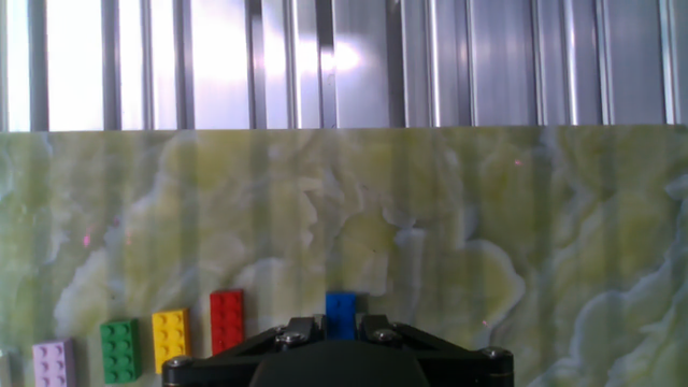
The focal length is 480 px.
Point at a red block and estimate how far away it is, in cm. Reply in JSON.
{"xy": [227, 320], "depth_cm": 26.0}
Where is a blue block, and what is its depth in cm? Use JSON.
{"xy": [343, 307], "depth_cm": 26.1}
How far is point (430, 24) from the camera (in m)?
0.281
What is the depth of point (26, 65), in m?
0.271
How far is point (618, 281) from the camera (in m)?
0.279
